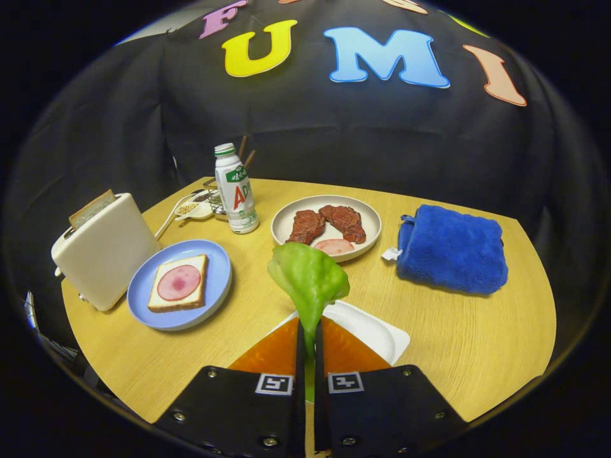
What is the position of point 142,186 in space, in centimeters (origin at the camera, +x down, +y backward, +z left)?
(-23.5, -73.2, 75.6)

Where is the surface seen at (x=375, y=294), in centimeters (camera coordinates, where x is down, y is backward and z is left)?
(10.6, -27.3, -10.0)

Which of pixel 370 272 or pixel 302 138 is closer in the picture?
pixel 370 272

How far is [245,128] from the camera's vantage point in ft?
2.205

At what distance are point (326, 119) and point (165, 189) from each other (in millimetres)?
820

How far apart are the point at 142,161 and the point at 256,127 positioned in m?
0.571

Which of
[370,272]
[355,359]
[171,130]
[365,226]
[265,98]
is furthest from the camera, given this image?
[171,130]

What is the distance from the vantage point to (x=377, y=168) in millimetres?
569

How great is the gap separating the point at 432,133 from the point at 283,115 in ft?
1.497

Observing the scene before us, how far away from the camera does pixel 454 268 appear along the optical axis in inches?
9.53

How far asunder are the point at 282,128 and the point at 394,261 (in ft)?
1.907

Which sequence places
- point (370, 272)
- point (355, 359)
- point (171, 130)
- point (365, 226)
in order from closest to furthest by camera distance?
1. point (355, 359)
2. point (370, 272)
3. point (365, 226)
4. point (171, 130)

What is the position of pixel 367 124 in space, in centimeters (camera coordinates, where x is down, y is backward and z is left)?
(-34.0, -49.9, -17.1)

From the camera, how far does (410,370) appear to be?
0.197 ft

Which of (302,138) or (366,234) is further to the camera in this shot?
(302,138)

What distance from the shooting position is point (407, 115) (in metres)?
0.429

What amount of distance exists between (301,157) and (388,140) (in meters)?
0.289

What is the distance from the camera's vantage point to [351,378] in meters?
0.061

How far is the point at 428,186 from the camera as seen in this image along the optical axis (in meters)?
0.524

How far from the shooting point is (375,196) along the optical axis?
529mm

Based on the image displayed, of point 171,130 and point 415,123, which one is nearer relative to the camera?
point 415,123

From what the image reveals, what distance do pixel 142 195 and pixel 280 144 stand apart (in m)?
0.697

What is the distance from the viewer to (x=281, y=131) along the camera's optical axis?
0.627m
